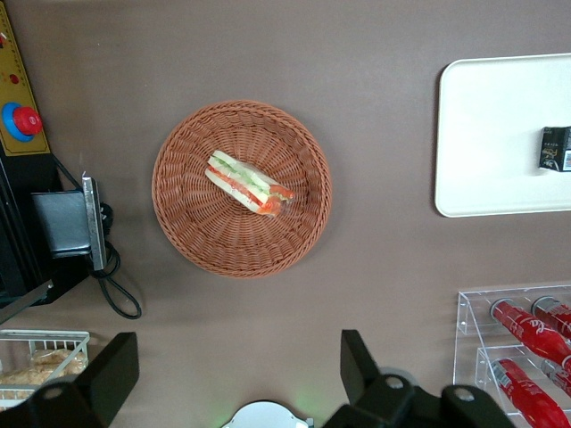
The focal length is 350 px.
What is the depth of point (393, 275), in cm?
66.3
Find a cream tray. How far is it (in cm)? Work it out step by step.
Pixel: (491, 134)
Opposite edges: (502, 57), (502, 214)
Span in the image = 214 - 57 = 157 px
Real span ≈ 26.8 cm
Depth = focal length × real span / span in the image = 350 × 26.8 / 157 = 59.7 cm
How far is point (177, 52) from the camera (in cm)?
56.4
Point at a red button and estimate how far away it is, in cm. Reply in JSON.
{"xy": [22, 120], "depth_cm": 51.8}
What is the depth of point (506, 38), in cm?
55.9
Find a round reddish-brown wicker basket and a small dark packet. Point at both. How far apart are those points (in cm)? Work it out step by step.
Round reddish-brown wicker basket: pixel (206, 242), depth ≈ 61.9 cm
Small dark packet: pixel (555, 148), depth ≈ 57.1 cm
Difference across the image ≈ 61.0 cm
Depth difference = 61.9 - 57.1 = 4.8 cm
Total distance = √(difference across the image² + depth difference²) = √(61.0² + 4.8²) = 61.2 cm
